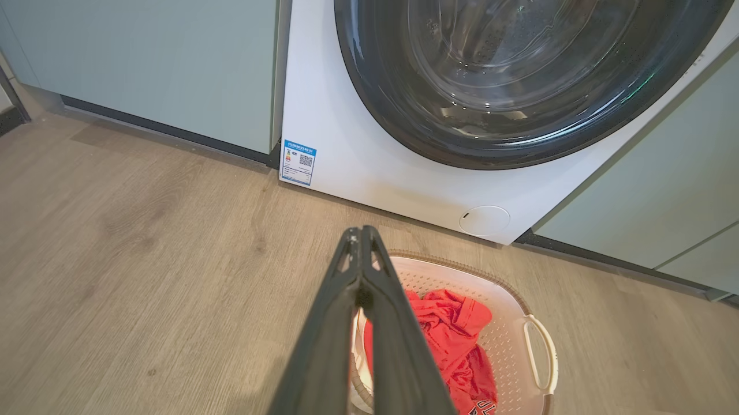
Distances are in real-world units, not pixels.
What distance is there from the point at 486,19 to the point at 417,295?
0.458 metres

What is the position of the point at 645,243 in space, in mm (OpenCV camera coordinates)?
(703, 113, 691)

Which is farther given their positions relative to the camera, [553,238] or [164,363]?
[553,238]

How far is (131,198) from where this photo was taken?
565 mm

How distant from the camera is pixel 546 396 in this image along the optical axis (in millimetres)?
373

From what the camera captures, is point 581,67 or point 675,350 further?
point 675,350

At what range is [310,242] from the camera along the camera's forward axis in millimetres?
608

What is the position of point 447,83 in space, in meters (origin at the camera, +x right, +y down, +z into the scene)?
(0.128, -0.189, 0.459)

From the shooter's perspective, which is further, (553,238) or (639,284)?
(639,284)

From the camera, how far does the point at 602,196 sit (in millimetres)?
594

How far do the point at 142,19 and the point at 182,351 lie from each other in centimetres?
53.2

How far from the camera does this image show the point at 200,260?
0.519 m

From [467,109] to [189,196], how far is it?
1.915 feet

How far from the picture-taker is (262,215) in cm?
62.2

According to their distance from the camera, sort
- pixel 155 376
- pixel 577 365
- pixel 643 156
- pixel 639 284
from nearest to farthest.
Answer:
pixel 155 376
pixel 643 156
pixel 577 365
pixel 639 284

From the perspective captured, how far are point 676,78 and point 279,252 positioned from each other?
696 mm

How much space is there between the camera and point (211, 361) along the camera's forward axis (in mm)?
419

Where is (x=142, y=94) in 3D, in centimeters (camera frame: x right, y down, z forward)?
(-44.9, -20.8, 54.8)

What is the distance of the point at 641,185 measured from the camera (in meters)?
0.562

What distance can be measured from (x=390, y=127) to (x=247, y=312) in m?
0.401

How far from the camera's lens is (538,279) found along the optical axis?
0.729 metres

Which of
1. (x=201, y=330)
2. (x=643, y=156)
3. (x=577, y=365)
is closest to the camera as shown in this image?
(x=201, y=330)

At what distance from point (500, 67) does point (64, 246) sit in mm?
792
